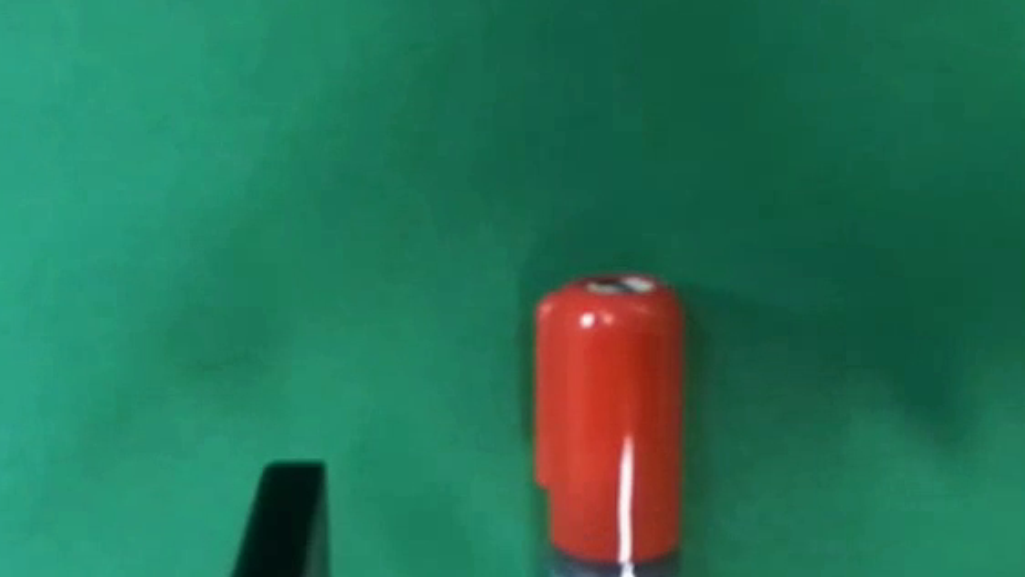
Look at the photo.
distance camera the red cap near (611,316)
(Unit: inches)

Maybe 6.8 inches.

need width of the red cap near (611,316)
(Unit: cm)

Around 1.9 centimetres across.

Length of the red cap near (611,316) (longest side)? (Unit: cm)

About 3.9 centimetres, I think.

